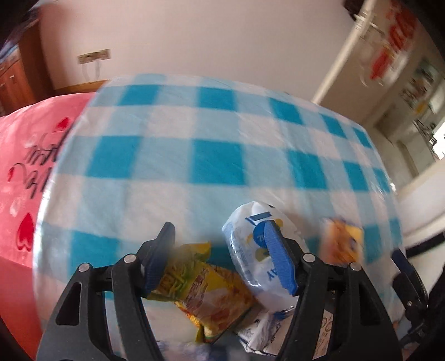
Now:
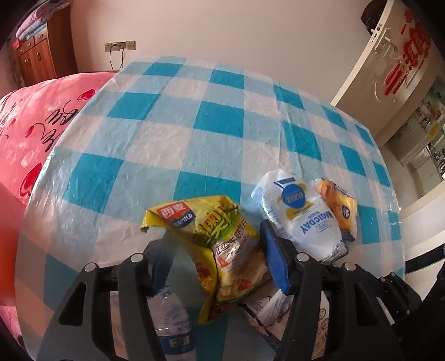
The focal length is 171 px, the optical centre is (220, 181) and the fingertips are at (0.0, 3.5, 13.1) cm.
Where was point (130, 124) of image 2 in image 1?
[115, 187]
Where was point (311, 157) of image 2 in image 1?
[318, 189]
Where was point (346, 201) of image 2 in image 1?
[353, 233]
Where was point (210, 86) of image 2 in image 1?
[199, 114]
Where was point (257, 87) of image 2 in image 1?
[251, 105]
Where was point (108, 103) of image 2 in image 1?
[85, 156]
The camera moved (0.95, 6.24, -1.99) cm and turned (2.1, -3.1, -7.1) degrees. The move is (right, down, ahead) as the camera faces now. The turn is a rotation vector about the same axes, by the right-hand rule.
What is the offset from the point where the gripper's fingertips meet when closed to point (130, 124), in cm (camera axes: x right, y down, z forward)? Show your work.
In image 1: (115, 187)
Lens distortion: too large to triangulate
Depth: about 16.5 cm
Right of the camera: about -10.0 cm
Down from the camera: about -6.3 cm
Offset = (right, down, depth) - fingertips = (-10.0, -6.3, 16.5) - (0.0, 3.5, 13.1) = (-10.0, -9.8, 3.4) cm
Would the fingertips close on that exact spot? no
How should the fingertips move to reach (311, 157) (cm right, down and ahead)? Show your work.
In image 1: (318, 189)
Lens distortion: too large to triangulate
Depth: about 19.5 cm
Right of the camera: about 11.7 cm
Down from the camera: about -3.1 cm
Offset = (right, down, depth) - fingertips = (11.7, -3.1, 19.5) - (0.0, 3.5, 13.1) = (11.7, -6.6, 6.4) cm
Would the fingertips close on that exact spot? no
